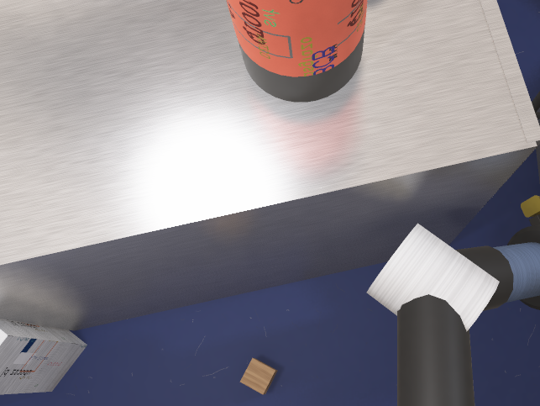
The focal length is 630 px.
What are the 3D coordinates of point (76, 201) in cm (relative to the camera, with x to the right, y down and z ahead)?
(-13.5, -0.1, 44.5)

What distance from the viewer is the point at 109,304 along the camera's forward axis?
26.30 inches

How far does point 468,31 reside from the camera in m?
0.451

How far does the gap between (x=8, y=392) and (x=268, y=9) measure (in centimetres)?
52.5

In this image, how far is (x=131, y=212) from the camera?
1.440 ft

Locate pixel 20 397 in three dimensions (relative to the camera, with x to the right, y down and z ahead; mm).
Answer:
(-303, 236, 776)

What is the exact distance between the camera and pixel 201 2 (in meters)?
0.477

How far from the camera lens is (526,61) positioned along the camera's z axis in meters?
0.828

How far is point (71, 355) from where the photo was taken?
0.759 metres

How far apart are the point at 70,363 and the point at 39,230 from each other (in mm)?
384

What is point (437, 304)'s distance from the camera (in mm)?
473

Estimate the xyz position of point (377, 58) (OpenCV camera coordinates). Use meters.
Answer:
(0.077, -0.104, 0.452)

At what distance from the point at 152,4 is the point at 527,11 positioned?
22.92 inches

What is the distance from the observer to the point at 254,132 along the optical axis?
0.446m

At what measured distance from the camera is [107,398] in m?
0.766
